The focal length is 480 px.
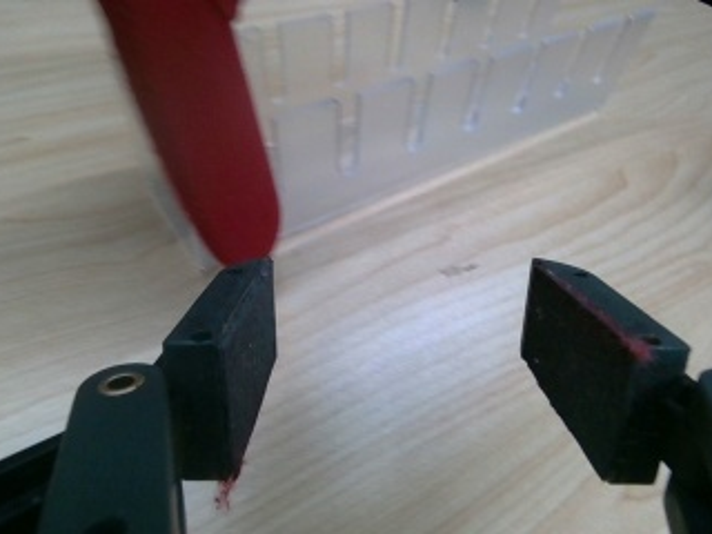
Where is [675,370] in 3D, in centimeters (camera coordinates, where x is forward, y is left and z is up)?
(7.1, -4.7, -1.5)

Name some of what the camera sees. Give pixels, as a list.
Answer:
- clear slotted rack [439,101]
- red cloth [192,123]

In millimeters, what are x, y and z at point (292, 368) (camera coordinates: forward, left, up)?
(220, 29, -46)

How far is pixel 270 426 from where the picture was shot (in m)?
0.20

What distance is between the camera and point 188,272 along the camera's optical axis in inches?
9.98

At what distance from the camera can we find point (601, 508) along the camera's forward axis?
0.20 m

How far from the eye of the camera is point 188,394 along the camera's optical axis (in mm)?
73

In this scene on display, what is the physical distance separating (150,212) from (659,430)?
10.58 inches

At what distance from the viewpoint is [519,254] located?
0.28 metres

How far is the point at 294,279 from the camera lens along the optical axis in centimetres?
24.9

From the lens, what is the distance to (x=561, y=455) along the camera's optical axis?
0.21 metres

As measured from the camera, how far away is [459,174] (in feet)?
1.05
